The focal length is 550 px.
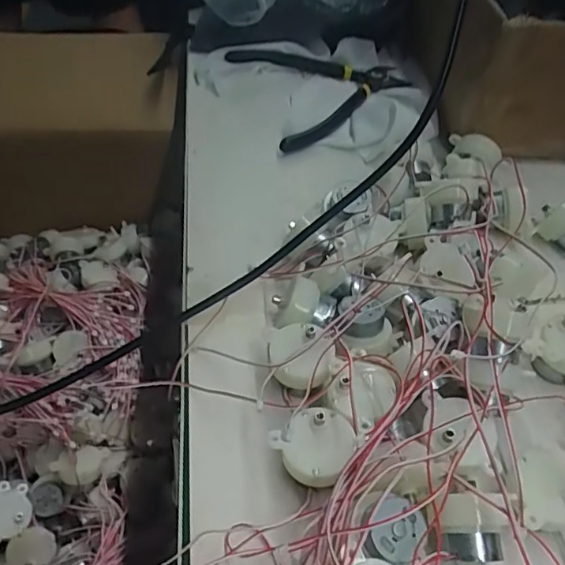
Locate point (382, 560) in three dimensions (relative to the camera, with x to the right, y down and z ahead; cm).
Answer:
(3.8, 10.7, 21.3)

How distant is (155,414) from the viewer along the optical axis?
46.5cm

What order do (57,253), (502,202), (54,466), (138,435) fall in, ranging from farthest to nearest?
1. (57,253)
2. (138,435)
3. (54,466)
4. (502,202)

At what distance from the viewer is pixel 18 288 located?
517 millimetres

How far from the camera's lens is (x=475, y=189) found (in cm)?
34.3

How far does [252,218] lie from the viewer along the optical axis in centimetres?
43.2

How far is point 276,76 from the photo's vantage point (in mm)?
495

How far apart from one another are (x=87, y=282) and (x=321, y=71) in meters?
0.291

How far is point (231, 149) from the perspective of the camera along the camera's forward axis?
1.394ft

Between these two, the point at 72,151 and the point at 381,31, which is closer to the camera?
the point at 381,31

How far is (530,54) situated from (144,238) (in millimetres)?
381

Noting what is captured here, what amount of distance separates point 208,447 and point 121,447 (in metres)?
0.219

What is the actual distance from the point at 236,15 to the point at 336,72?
98 mm

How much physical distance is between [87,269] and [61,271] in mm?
24

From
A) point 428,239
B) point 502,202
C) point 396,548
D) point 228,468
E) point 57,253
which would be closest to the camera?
point 396,548

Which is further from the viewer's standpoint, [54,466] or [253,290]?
[54,466]

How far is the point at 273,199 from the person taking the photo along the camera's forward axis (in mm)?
429

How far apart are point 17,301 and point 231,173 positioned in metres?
0.246

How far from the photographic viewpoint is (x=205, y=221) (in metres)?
0.426

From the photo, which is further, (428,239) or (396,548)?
(428,239)

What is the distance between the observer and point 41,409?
41.7 centimetres

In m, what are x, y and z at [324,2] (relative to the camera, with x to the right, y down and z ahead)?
(0.036, -0.240, 0.475)

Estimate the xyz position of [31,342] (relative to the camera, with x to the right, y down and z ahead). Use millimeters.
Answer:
(-219, 53, 483)
